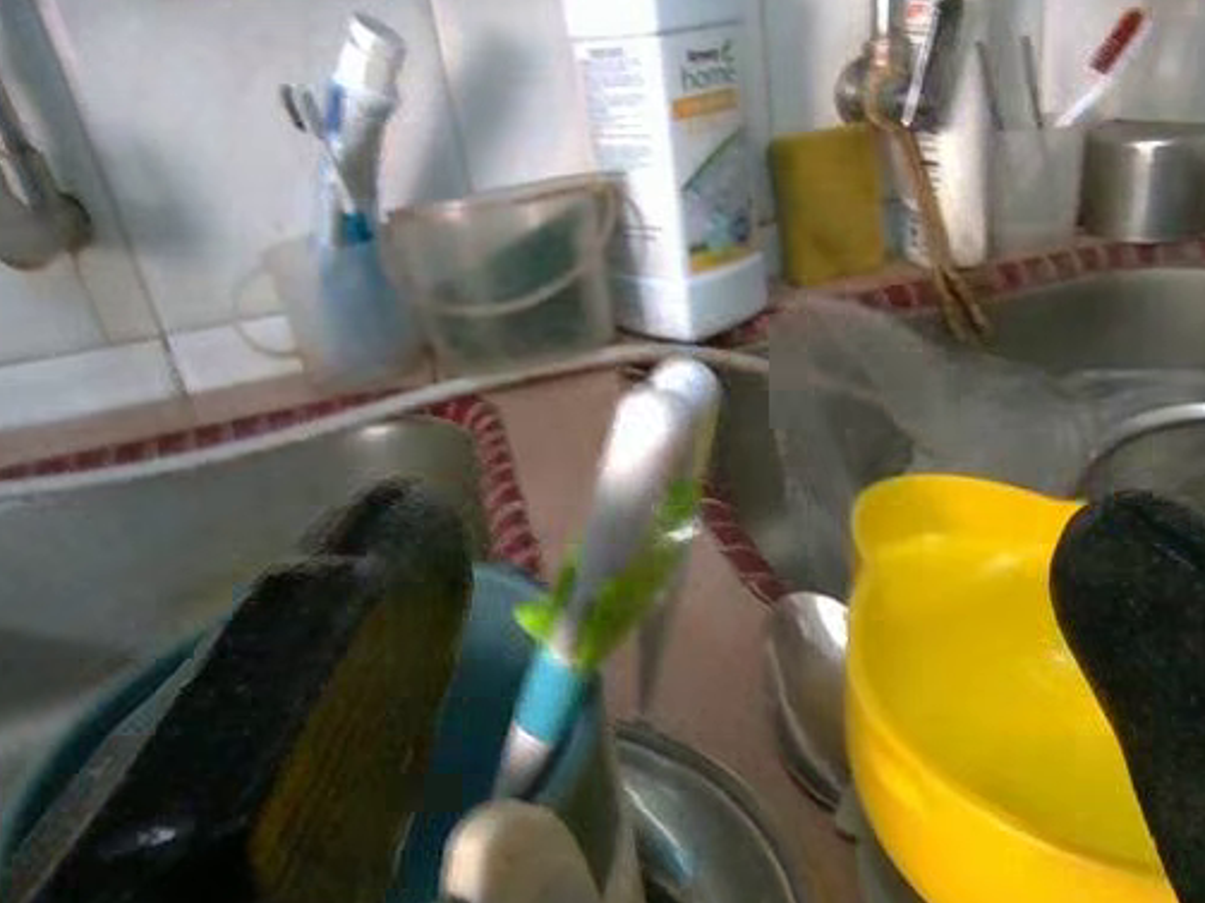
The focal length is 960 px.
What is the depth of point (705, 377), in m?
0.12
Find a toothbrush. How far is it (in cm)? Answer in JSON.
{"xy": [1115, 53], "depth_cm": 58.6}
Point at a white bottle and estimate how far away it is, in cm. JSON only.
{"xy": [657, 17], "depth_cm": 46.5}
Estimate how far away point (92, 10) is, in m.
0.48
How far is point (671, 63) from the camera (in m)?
0.48
